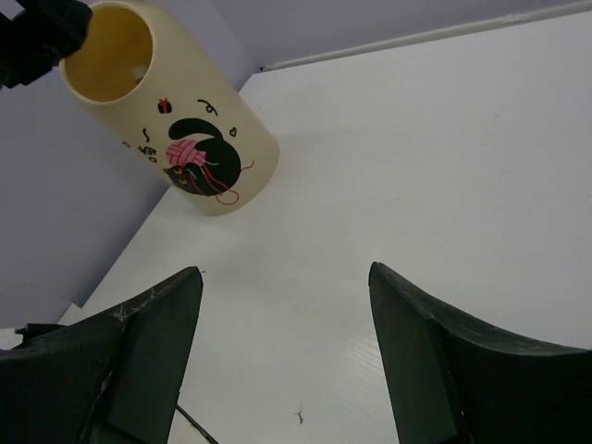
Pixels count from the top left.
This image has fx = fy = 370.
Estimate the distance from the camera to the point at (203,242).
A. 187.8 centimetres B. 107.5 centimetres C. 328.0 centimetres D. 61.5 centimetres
D
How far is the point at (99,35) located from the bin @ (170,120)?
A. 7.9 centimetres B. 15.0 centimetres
B
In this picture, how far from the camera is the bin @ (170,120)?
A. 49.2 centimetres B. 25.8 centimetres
A
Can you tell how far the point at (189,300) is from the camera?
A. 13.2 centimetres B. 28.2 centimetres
A
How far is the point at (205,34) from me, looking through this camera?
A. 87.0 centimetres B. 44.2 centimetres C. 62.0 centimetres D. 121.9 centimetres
A
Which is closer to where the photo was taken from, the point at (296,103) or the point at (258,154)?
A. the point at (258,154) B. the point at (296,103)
A
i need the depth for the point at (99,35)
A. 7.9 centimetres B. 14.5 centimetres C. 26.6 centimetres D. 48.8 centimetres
D
